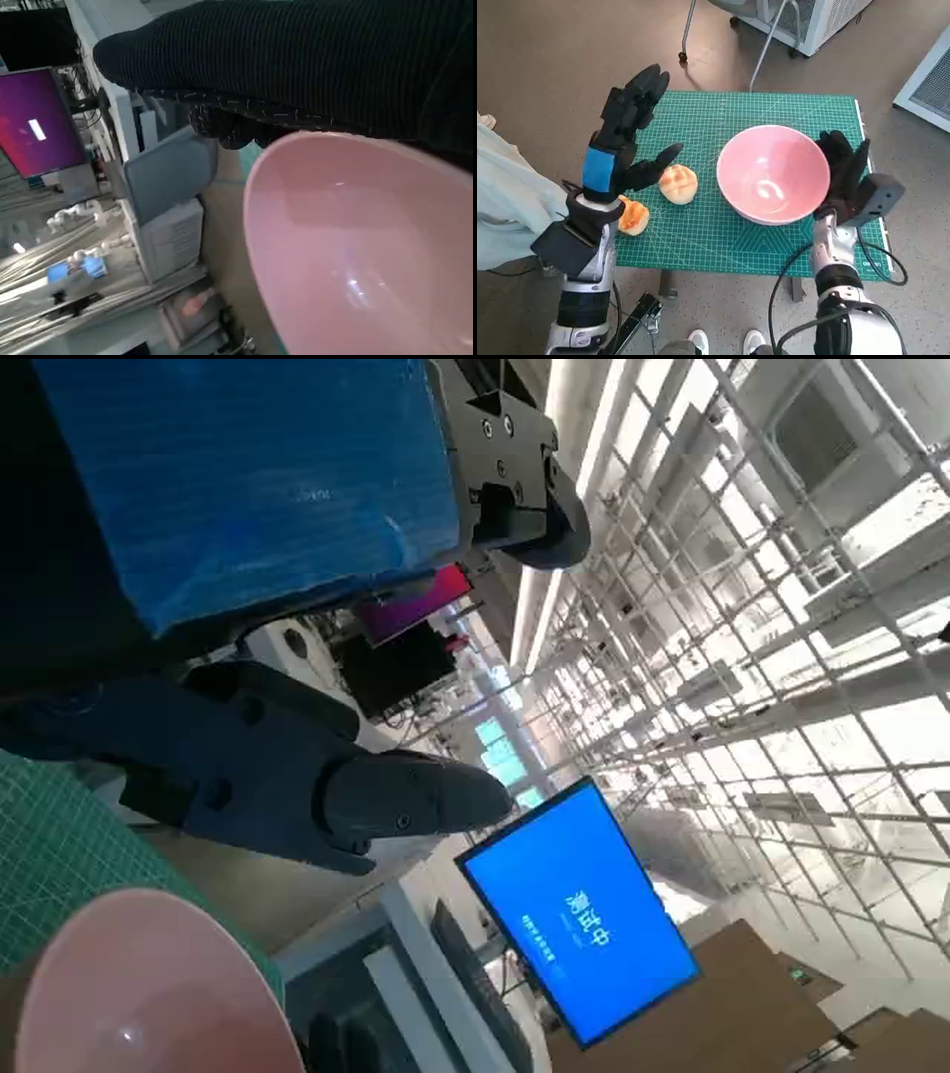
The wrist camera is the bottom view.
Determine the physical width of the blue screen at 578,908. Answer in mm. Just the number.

316

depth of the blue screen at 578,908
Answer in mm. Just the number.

1212

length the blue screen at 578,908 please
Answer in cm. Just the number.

48.7

